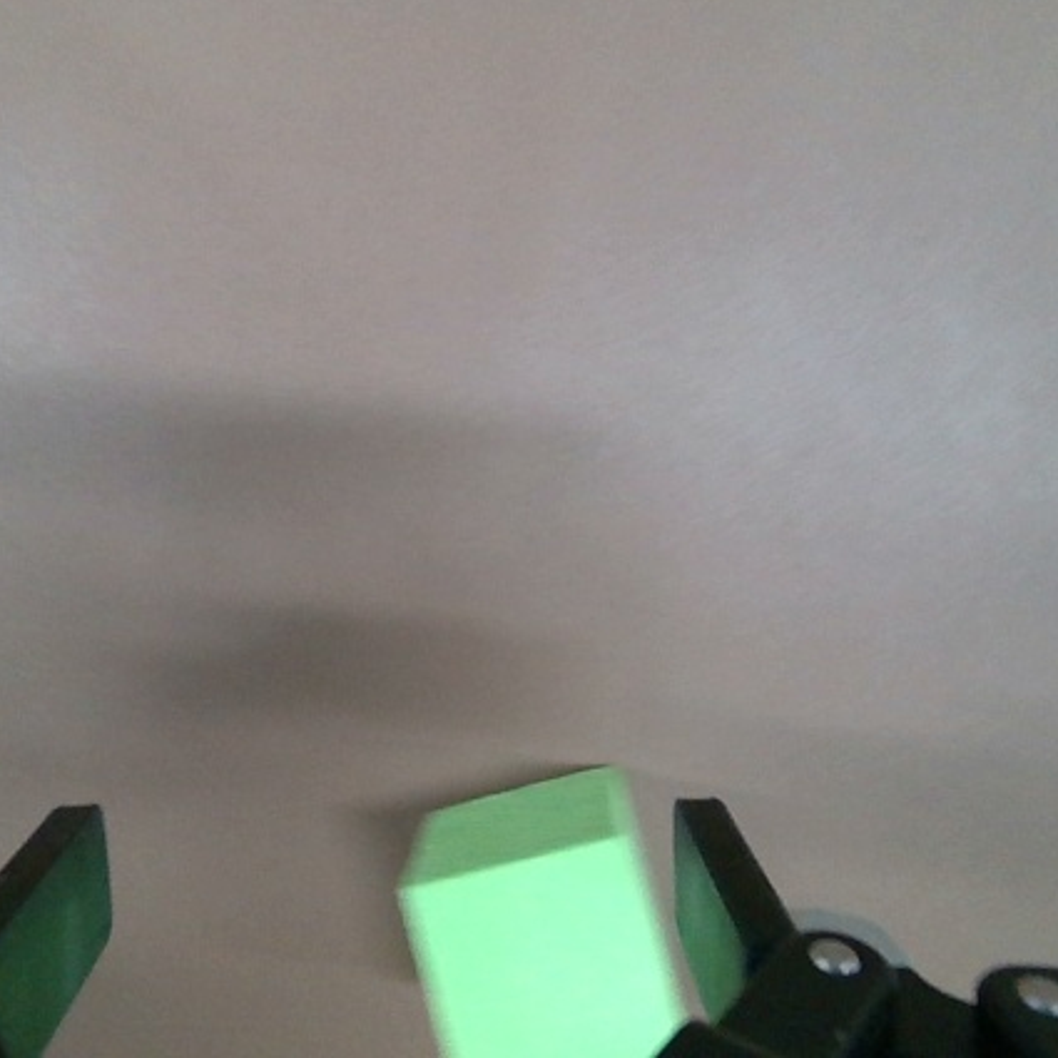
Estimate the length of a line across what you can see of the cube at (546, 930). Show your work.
True size ~ 6.3 cm
Opposite edges: (416, 963), (655, 903)
Size in pixels = sqrt((655 - 416)**2 + (963 - 903)**2) = 246 px
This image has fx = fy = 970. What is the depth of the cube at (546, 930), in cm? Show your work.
Depth = focal length * true size / size in pixels = 970 * 6.3 / 246 = 24.8 cm
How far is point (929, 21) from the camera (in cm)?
27.8
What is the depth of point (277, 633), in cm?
30.6
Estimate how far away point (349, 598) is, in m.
0.303
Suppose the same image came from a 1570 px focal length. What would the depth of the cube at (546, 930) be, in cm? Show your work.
Depth = focal length * true size / size in pixels = 1570 * 6.3 / 246 = 40.2 cm
